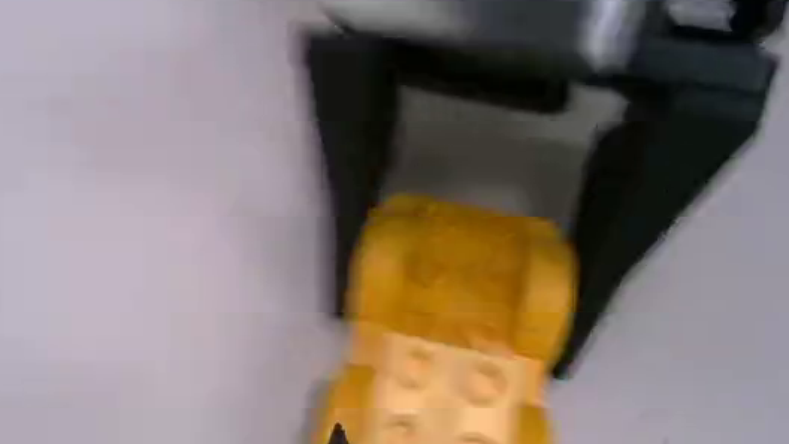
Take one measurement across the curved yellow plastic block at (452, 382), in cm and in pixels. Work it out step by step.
Physical span ≈ 5.0 cm
Edge pixels: (348, 362), (543, 401)
Apparent span = sqrt((543 - 348)^2 + (401 - 362)^2) = 199 px
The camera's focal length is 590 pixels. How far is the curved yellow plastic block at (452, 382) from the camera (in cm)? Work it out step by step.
Depth = focal length * physical span / apparent span = 590 * 5.0 / 199 = 14.8 cm
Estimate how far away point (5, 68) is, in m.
0.256
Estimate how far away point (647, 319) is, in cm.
18.4
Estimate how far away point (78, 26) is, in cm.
26.1
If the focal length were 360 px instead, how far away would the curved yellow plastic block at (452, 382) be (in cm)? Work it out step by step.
Depth = focal length * physical span / apparent span = 360 * 5.0 / 199 = 9.0 cm
